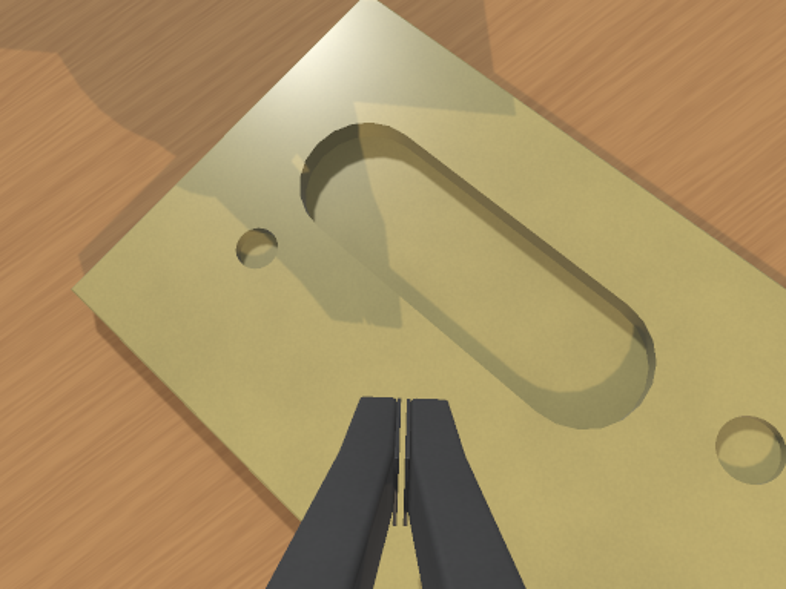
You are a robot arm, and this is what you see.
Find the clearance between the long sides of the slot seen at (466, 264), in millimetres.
34mm
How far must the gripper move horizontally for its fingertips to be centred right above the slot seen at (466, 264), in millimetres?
44mm
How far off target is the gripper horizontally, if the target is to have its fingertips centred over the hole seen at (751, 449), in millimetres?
74mm
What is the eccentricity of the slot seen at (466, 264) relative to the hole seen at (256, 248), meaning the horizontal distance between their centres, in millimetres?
54mm
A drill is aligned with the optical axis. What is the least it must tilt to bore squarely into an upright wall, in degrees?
73 deg
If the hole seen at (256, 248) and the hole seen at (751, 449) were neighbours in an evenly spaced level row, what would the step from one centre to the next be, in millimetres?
125mm
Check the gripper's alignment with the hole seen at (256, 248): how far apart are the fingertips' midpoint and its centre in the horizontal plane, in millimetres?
63mm
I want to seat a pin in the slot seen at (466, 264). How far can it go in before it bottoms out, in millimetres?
8mm
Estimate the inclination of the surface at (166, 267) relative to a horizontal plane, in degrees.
0 deg
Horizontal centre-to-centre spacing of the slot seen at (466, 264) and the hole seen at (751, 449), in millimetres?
76mm
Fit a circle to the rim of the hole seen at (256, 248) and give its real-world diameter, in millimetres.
11mm
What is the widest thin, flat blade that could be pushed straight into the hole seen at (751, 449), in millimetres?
15mm
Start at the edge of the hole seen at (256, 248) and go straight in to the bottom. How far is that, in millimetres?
4mm
